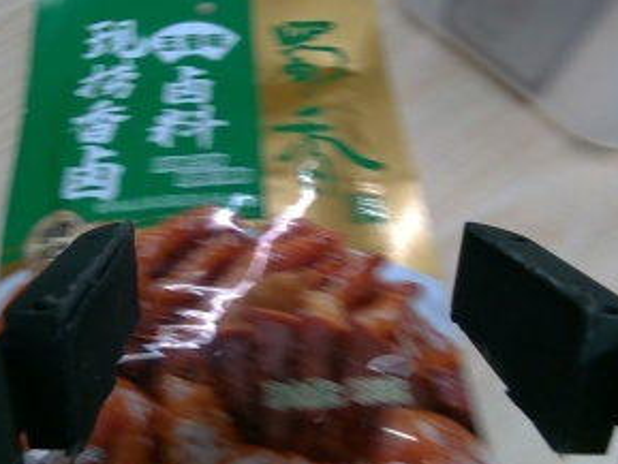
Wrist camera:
- further back: the point at (398, 349) or the point at (161, 152): the point at (161, 152)
- further back: the point at (430, 99) or the flat green-and-gold foil food pouch at (232, 232): the point at (430, 99)
- further back: the point at (112, 11) or the point at (522, 246): the point at (112, 11)
- further back: the point at (533, 37) or the point at (396, 426): the point at (533, 37)
- true distance the flat green-and-gold foil food pouch at (232, 232) to the point at (430, 99): 112 mm
- d(the point at (522, 246), the point at (533, 37)): 143 mm
